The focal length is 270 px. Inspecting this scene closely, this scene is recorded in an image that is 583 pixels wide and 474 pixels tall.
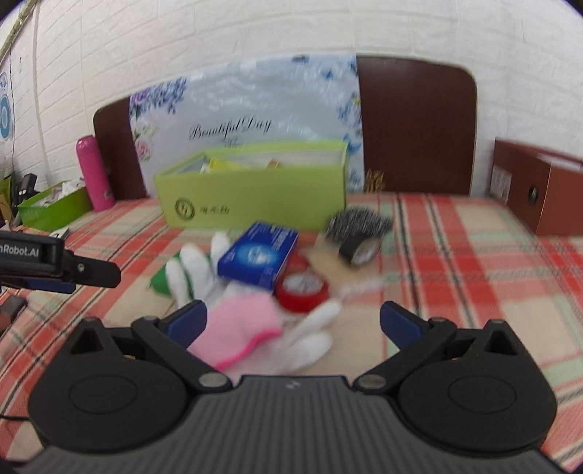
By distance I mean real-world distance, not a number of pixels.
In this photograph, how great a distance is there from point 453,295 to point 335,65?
0.38 meters

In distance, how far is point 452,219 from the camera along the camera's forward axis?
341mm

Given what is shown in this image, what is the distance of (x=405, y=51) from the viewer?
0.36 metres

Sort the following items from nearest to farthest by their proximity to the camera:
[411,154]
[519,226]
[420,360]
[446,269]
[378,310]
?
[420,360] < [378,310] < [446,269] < [519,226] < [411,154]

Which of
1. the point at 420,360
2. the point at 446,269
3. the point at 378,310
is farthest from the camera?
the point at 446,269

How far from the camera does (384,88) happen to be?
379 millimetres

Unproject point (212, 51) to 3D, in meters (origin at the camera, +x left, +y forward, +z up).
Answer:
(0.153, 0.419, 0.357)

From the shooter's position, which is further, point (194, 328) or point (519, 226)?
point (519, 226)

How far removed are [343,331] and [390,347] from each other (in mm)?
42

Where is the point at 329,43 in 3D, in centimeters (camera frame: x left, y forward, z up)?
(-6.4, 37.9, 33.2)

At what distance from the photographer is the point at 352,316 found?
0.739 feet

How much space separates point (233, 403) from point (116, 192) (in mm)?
736

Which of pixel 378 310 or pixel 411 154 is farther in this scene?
pixel 411 154

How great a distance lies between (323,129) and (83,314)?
0.45 meters

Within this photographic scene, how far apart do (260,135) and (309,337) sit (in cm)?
38.0

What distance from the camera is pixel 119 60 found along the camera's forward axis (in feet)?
1.47

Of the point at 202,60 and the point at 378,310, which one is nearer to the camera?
the point at 378,310

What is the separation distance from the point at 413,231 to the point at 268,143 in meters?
0.29

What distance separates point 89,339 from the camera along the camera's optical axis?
6.8 centimetres

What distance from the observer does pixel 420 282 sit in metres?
0.25

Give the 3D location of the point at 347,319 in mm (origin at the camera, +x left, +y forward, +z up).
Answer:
(-47, 223, -72)

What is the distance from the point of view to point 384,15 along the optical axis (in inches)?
12.99

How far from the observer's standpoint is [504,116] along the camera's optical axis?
354 mm
